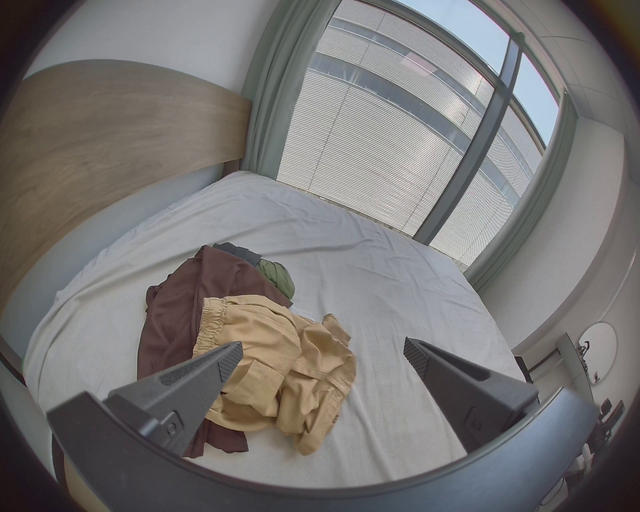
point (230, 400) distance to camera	150 mm
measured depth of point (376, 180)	1226 mm
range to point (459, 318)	664 mm
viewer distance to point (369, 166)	1169 mm
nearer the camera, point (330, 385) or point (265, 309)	point (265, 309)
